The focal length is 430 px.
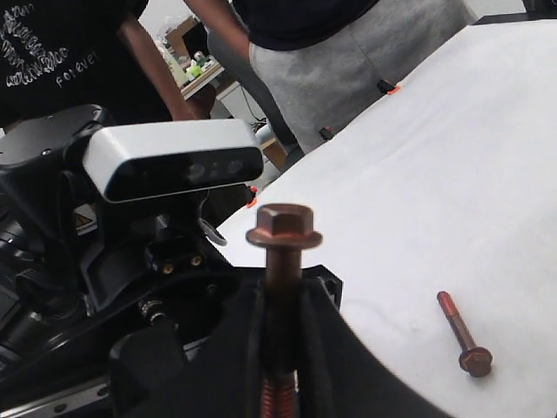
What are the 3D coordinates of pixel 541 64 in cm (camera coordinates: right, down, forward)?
(29.3, -14.2, 48.8)

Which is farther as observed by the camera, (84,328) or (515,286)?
(515,286)

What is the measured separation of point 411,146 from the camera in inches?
20.72

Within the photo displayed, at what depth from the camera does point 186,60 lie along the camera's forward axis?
118.27 inches

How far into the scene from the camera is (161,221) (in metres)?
0.188

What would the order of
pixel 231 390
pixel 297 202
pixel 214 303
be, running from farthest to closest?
pixel 297 202 → pixel 214 303 → pixel 231 390

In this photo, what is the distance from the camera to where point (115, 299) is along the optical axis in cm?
16.6

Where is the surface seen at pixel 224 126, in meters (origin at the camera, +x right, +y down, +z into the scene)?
(-0.023, -0.025, 0.170)

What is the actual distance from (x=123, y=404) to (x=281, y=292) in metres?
0.064

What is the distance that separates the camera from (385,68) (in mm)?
762

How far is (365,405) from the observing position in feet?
0.219

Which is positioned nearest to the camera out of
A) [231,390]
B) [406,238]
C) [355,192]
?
[231,390]

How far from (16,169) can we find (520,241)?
0.330 meters

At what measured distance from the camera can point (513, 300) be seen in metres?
0.294

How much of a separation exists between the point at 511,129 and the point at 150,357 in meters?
0.423

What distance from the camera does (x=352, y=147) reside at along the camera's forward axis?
2.043ft

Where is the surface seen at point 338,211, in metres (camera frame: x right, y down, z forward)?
(0.067, 0.026, 0.514)

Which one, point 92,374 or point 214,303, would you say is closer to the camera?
point 92,374

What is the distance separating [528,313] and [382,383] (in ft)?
0.841

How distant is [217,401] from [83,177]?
142mm

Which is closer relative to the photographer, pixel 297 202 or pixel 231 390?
pixel 231 390

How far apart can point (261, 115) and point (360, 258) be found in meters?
2.381

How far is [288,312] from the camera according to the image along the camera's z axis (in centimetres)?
10.6
